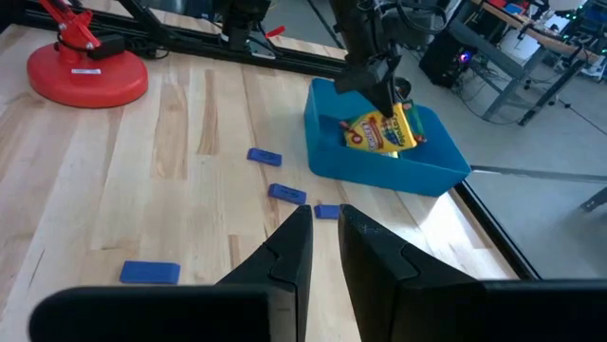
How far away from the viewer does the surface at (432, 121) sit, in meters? About 0.589 meters.
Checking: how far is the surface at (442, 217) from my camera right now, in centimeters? About 48.4 centimeters.
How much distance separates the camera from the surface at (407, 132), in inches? About 17.6 inches.
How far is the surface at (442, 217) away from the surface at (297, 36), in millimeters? About 2853 millimeters.
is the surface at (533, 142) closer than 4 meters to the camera Yes.
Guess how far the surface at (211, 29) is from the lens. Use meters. About 0.680 meters.
